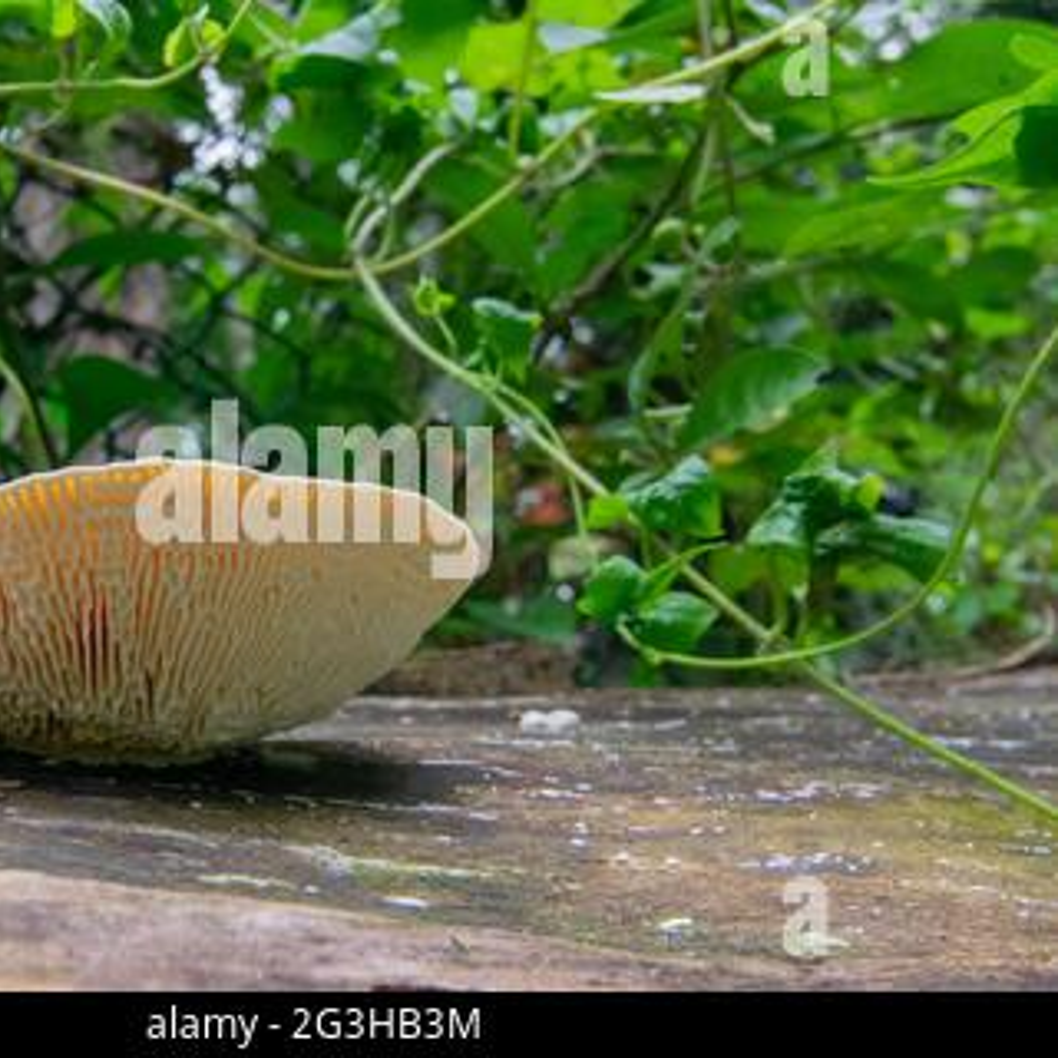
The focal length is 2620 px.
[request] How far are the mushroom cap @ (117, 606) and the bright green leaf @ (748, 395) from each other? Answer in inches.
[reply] 7.3
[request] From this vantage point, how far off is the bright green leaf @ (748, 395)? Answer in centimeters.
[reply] 51.8
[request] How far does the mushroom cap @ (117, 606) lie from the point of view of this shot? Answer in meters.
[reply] 0.377
